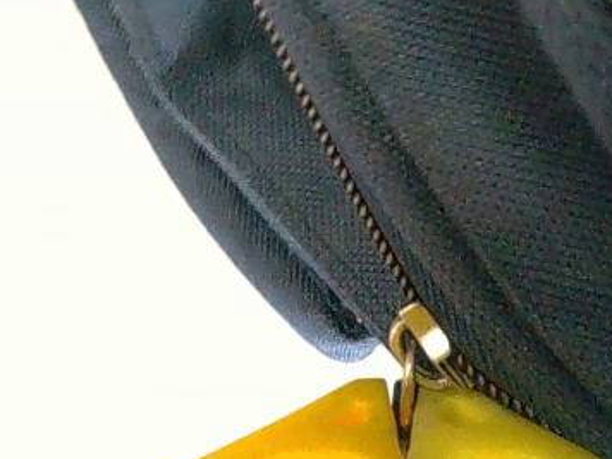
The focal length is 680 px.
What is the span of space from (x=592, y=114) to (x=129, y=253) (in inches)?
7.28

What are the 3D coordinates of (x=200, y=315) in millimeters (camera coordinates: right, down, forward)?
(-32, 26, 217)

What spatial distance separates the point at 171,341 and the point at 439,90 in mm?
168

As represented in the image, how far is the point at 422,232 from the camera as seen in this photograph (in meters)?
0.087

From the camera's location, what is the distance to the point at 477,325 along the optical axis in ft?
0.284

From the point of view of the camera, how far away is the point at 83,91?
230mm

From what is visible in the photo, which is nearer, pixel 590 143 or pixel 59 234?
pixel 590 143

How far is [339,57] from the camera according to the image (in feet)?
0.280

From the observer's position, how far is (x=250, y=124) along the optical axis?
0.112 m

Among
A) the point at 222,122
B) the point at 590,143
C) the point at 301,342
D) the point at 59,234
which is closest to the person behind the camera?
the point at 590,143

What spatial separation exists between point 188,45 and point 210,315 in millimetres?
115

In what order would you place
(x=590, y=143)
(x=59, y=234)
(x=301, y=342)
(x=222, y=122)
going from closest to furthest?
(x=590, y=143), (x=222, y=122), (x=301, y=342), (x=59, y=234)

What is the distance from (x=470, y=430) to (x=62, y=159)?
0.655 ft

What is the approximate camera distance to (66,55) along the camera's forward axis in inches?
9.16

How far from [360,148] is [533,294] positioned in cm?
2.9

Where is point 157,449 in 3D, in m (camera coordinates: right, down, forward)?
(-0.048, 0.073, 0.238)

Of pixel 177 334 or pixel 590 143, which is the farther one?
pixel 177 334

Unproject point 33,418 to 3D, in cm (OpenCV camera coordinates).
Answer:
(-10.1, 7.0, 27.4)

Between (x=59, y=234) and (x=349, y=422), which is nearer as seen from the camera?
(x=349, y=422)

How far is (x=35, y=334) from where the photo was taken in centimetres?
26.6

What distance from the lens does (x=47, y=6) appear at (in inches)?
9.20

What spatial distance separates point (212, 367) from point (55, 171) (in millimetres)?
89

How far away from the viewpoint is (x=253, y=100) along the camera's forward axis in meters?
0.112
